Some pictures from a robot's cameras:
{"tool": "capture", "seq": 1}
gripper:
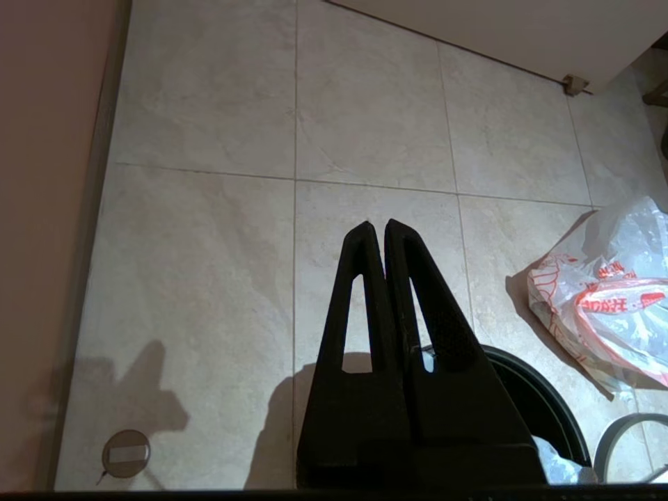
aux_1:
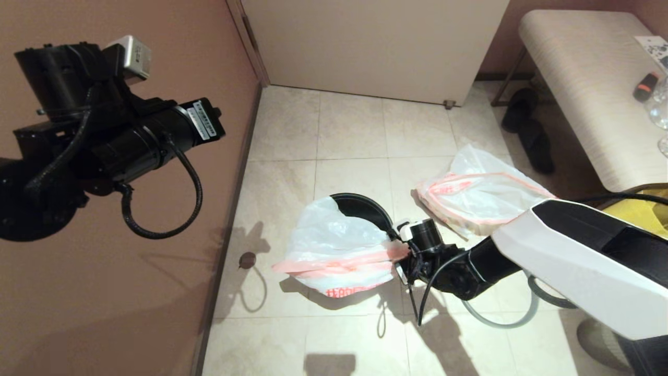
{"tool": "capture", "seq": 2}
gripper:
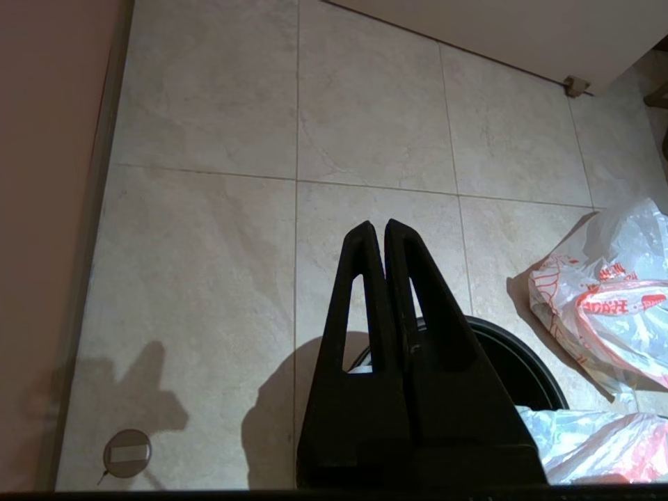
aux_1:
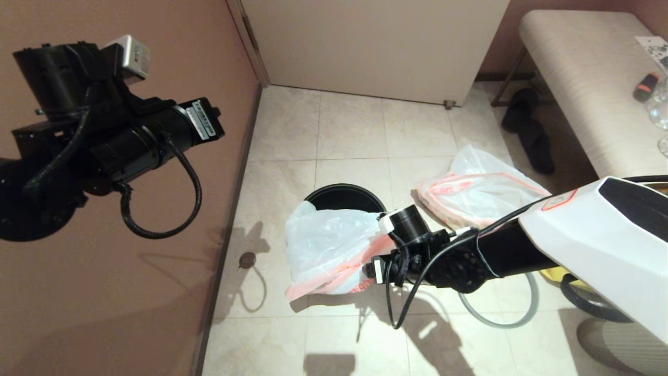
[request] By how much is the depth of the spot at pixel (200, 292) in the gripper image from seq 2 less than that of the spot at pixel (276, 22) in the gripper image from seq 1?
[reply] 23.3cm
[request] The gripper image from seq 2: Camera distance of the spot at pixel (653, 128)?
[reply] 104.3cm
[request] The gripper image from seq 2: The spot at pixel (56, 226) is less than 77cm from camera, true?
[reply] yes
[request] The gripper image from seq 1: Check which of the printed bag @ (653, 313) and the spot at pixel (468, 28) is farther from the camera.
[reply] the spot at pixel (468, 28)
